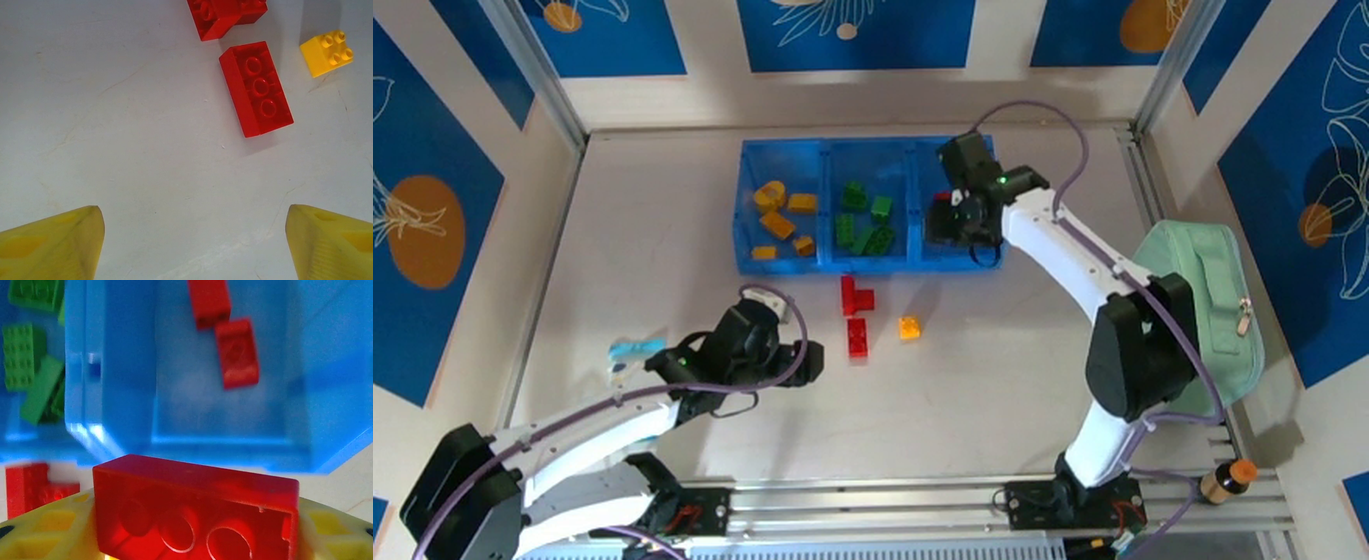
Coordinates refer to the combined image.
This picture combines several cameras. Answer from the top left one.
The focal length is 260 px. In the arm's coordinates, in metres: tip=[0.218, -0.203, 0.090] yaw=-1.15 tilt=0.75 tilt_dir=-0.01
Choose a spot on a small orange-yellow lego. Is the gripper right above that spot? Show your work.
Small orange-yellow lego: pixel (327, 52)
Spot straight below the gripper: (151, 203)
Gap right in the image: about 0.140 m
Gap up in the image: about 0.115 m
Image right, in the arm's axes = (cos(yaw), sin(yaw)) = (cos(-1.15), sin(-1.15)) = (0.408, -0.913)
Image up, in the arm's axes = (-sin(yaw), cos(yaw)) = (0.913, 0.408)
Move = gap right * image right + gap up * image up = 0.140 * (0.408, -0.913) + 0.115 * (0.913, 0.408) = (0.162, -0.081) m
New position = tip + move = (0.218, -0.203) + (0.162, -0.081) = (0.380, -0.284) m
Distance to move = sqrt(0.162^2 + (-0.081)^2) = 0.181 m
Lined up (within 0.02 m)? 0.181 >= 0.02, so no
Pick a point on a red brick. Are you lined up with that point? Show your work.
Red brick: pixel (255, 87)
Spot straight below the gripper: (151, 203)
Gap right in the image: about 0.067 m
Gap up in the image: about 0.076 m
Image right, in the arm's axes = (cos(yaw), sin(yaw)) = (cos(-1.15), sin(-1.15)) = (0.408, -0.913)
Image up, in the arm's axes = (-sin(yaw), cos(yaw)) = (0.913, 0.408)
Move = gap right * image right + gap up * image up = 0.067 * (0.408, -0.913) + 0.076 * (0.913, 0.408) = (0.097, -0.030) m
New position = tip + move = (0.218, -0.203) + (0.097, -0.030) = (0.315, -0.233) m
Distance to move = sqrt(0.097^2 + (-0.030)^2) = 0.102 m
Lined up (within 0.02 m)? 0.102 >= 0.02, so no
